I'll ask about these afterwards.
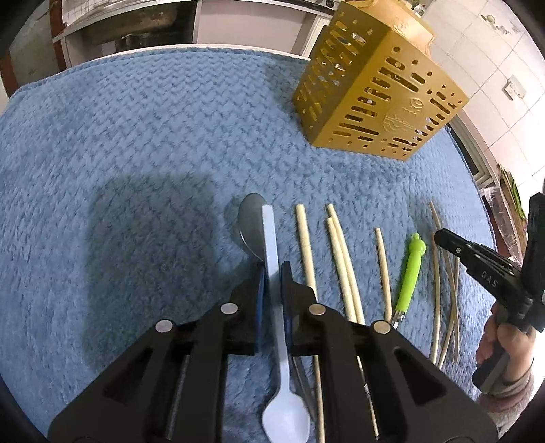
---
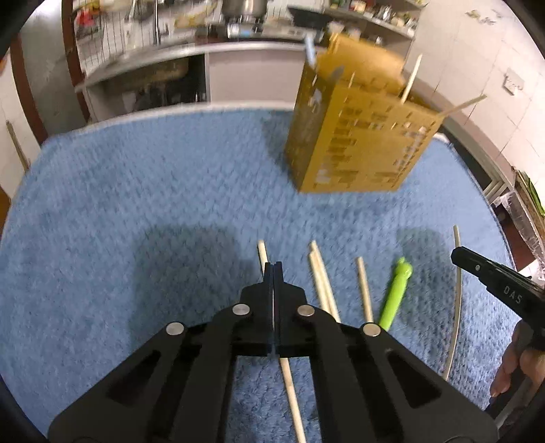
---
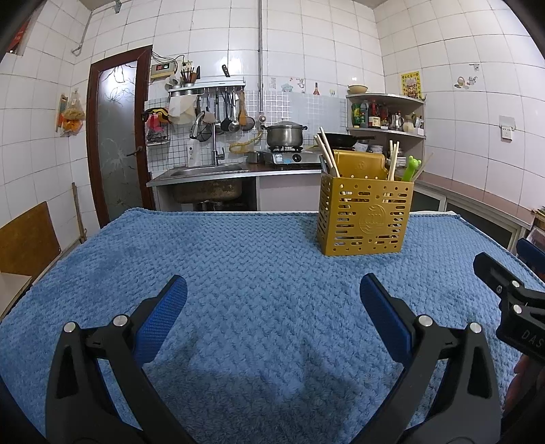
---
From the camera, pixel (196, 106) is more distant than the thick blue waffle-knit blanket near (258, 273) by 1087 millimetres.
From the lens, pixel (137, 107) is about 1277 millimetres away.
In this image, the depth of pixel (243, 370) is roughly 149 millimetres.
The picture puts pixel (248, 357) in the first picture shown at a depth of 106 millimetres.
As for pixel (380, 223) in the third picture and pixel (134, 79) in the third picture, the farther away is pixel (134, 79) in the third picture.
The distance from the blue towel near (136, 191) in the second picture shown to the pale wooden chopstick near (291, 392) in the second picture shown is 254 millimetres.
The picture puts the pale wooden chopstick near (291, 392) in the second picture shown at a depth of 122 millimetres.
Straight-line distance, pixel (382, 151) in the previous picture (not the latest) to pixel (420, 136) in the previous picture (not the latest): 56 millimetres.
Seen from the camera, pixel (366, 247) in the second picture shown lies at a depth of 203 millimetres.
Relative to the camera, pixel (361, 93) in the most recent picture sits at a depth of 1483 millimetres.
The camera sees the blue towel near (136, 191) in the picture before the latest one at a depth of 205 millimetres.
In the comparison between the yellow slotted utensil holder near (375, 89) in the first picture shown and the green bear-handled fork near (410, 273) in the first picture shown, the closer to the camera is the yellow slotted utensil holder.
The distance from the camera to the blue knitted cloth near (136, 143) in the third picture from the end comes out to 135 millimetres.
